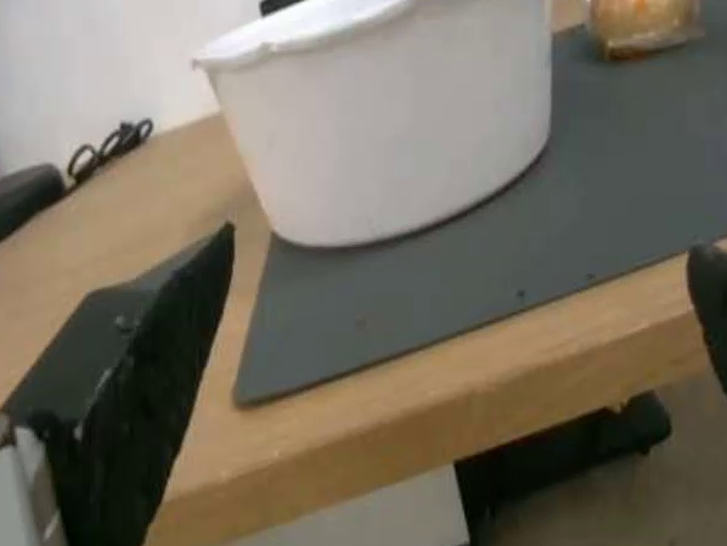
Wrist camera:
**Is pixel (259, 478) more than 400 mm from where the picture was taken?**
no

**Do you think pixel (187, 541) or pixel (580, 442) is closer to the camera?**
pixel (187, 541)

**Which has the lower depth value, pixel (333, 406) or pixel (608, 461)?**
pixel (333, 406)

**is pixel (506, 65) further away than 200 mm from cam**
yes

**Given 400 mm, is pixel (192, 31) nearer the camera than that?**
no

